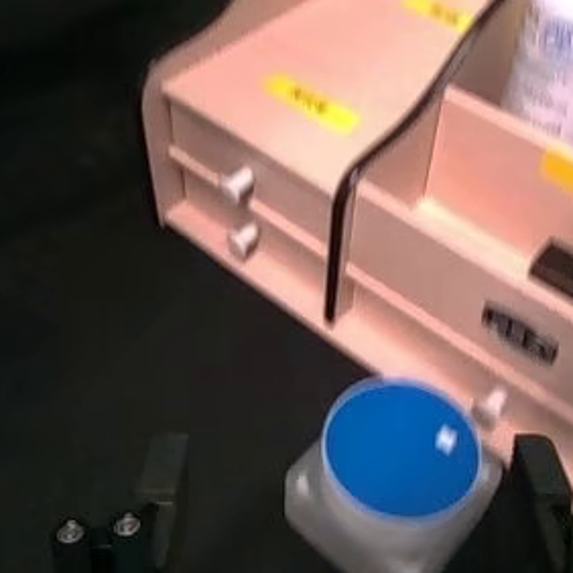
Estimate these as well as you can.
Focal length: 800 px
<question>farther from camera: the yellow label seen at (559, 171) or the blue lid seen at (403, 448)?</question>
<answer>yellow label</answer>
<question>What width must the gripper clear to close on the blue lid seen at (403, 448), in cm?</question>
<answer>5.1</answer>
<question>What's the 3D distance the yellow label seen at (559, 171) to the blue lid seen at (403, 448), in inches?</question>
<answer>4.7</answer>
